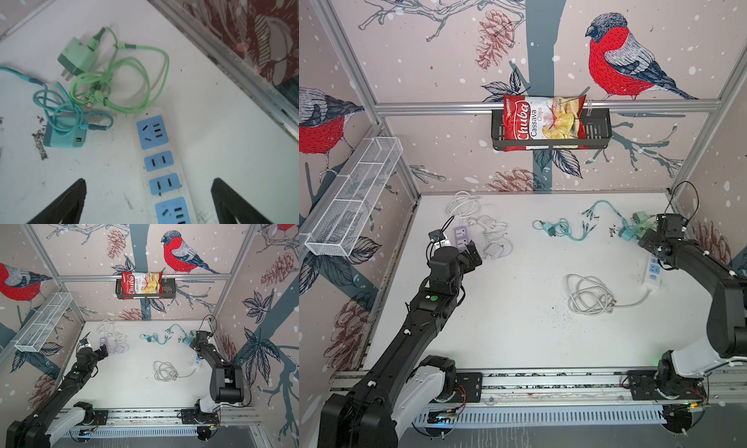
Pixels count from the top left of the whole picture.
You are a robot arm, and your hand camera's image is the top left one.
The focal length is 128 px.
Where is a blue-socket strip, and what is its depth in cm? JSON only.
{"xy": [157, 157], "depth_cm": 15.5}
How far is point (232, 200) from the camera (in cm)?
7.3
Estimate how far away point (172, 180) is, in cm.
14.8
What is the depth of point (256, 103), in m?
0.183
